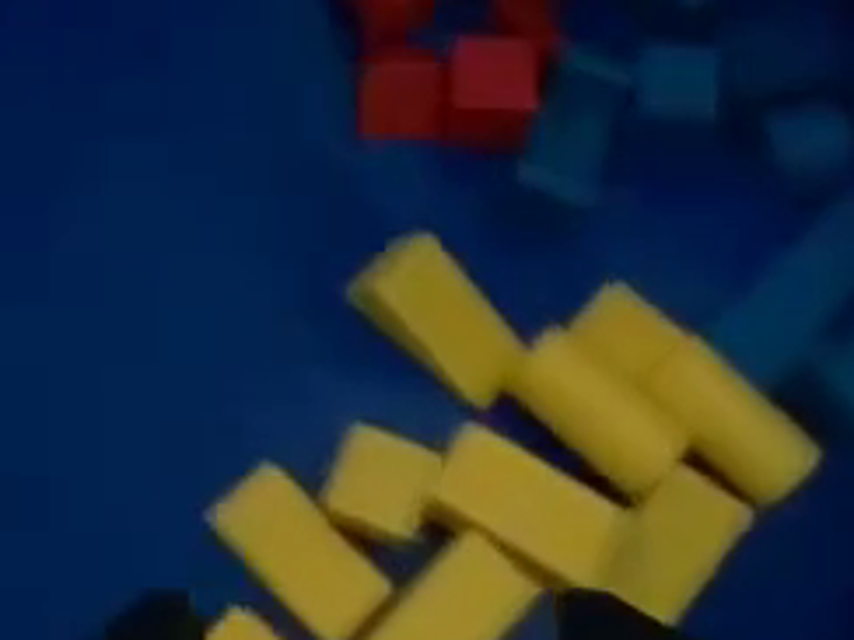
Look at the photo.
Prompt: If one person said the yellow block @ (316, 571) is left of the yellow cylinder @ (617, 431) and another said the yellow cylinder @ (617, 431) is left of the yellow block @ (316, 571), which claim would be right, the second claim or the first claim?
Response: The first claim.

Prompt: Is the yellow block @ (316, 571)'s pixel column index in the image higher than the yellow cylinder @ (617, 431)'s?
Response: No.

